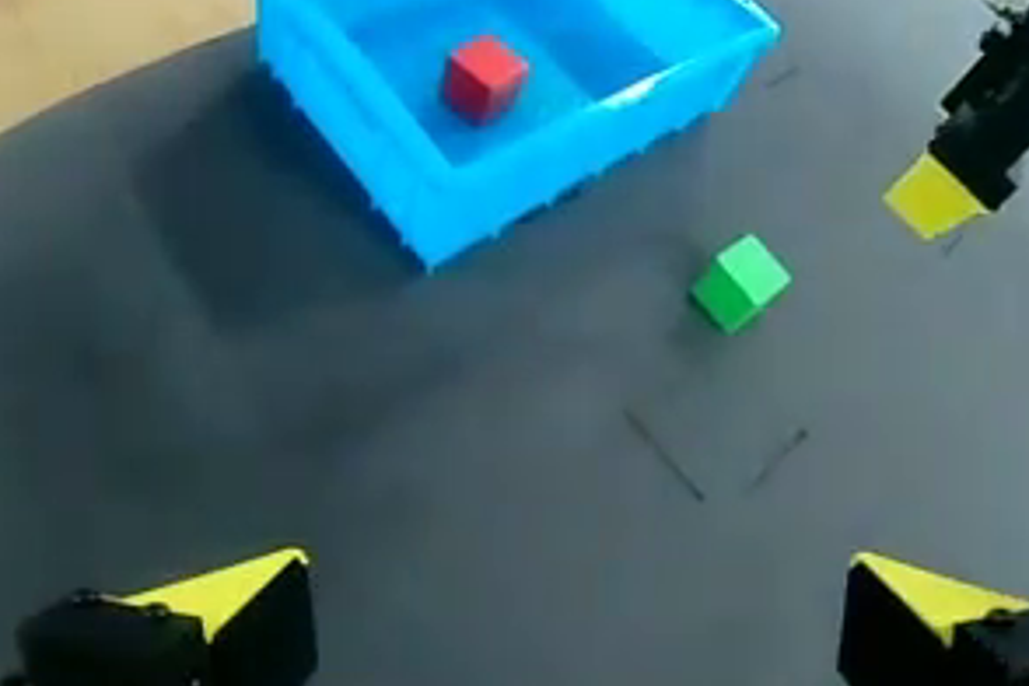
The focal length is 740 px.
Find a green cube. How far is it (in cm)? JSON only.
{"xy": [743, 285], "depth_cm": 32.9}
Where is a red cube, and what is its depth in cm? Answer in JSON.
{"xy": [481, 71], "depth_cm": 34.0}
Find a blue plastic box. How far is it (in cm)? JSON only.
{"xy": [341, 103], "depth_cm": 29.7}
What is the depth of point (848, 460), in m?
0.334
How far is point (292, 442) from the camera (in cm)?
26.5
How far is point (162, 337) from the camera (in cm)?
26.7
